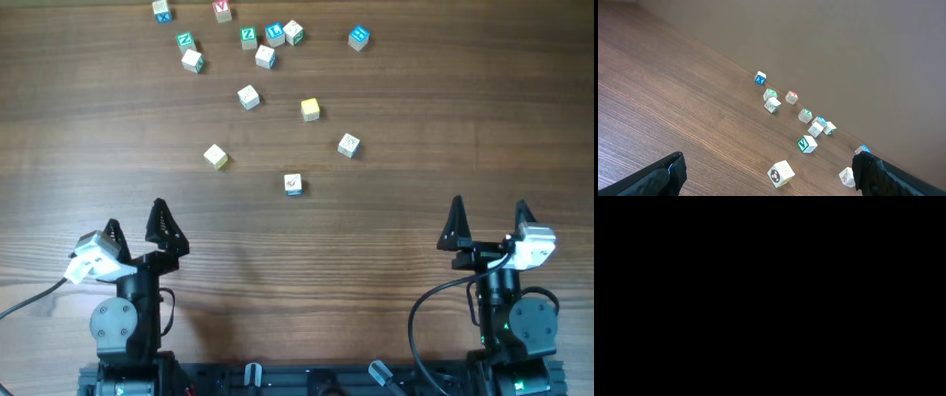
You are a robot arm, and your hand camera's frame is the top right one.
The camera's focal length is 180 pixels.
Operator: Does the ball-printed cube at (780, 173) lie closer than 30 cm to the tips of the claw? True or false?
Robot: true
